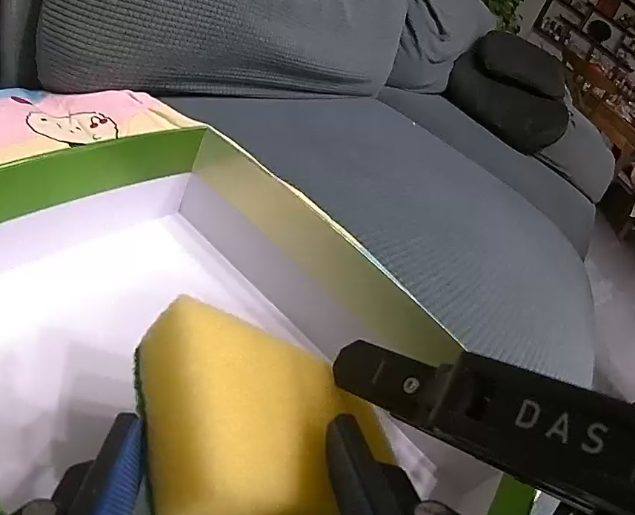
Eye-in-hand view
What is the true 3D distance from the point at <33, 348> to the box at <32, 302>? 0.029 meters
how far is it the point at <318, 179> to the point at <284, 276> Looks like 0.213 meters.
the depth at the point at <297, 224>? 0.252 meters, roughly.
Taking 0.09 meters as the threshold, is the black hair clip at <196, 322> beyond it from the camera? I don't see a black hair clip.
